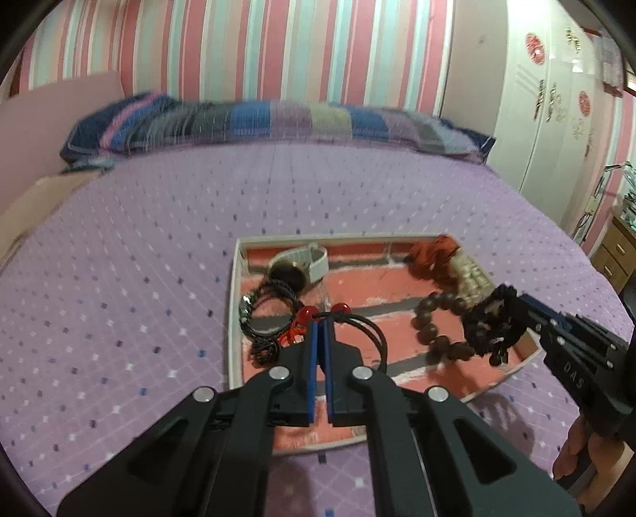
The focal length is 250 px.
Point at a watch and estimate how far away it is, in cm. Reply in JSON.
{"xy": [301, 266], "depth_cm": 25.9}
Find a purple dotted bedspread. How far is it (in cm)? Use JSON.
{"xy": [113, 298], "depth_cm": 23.5}
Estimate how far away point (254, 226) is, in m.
0.38
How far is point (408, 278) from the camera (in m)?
0.32
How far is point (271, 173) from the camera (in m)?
0.58
